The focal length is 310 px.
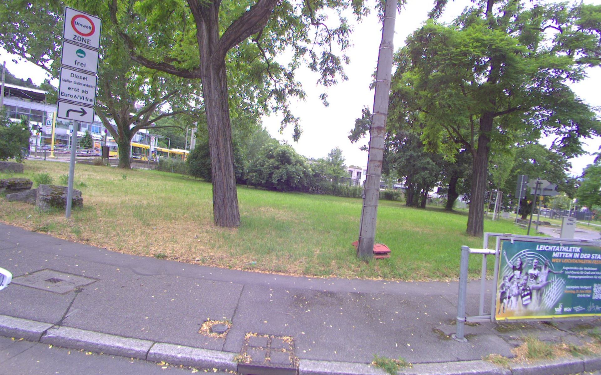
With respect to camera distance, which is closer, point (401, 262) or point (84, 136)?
point (401, 262)

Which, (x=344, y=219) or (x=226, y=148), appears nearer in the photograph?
(x=226, y=148)

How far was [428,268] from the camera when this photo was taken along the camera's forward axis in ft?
18.6

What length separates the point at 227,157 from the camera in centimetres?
693

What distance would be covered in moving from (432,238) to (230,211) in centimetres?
586

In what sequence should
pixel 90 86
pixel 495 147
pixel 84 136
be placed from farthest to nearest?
pixel 84 136
pixel 495 147
pixel 90 86

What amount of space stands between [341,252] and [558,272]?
133 inches

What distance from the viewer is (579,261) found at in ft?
12.4

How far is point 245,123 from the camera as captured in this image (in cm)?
2615

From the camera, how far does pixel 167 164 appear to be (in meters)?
35.2

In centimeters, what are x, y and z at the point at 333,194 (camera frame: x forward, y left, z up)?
(3012, -311, 16)

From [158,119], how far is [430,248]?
23.3 metres

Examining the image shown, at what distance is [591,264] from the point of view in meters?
3.84

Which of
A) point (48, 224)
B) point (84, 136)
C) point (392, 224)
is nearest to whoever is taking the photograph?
point (48, 224)

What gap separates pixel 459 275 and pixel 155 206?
7.82 meters

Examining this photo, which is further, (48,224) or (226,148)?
(226,148)

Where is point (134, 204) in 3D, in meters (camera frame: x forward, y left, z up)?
(8.76, 4.74, -0.23)

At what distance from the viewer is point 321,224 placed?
378 inches

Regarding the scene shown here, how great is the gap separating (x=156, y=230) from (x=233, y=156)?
2.26m

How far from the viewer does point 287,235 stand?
7.17 metres

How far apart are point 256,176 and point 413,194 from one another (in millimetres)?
14888

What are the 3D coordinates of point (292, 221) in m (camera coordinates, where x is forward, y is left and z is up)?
(9.13, 0.27, -0.74)

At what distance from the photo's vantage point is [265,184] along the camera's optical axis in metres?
27.7
